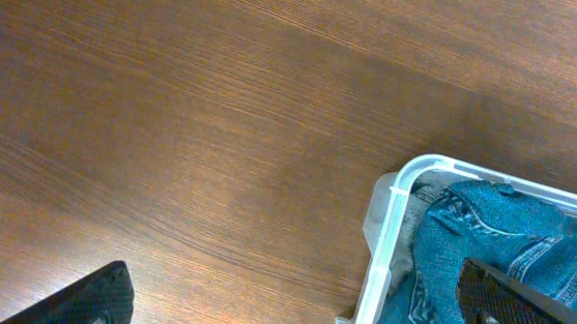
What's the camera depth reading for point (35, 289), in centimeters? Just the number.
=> 38.3
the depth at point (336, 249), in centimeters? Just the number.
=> 37.3
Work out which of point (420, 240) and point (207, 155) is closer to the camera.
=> point (420, 240)
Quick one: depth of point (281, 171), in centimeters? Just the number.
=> 37.3
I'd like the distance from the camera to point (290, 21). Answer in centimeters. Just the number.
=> 36.9
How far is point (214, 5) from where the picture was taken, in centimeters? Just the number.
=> 37.1
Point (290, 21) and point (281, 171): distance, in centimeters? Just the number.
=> 16.6
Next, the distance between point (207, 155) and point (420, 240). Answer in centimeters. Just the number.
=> 23.4
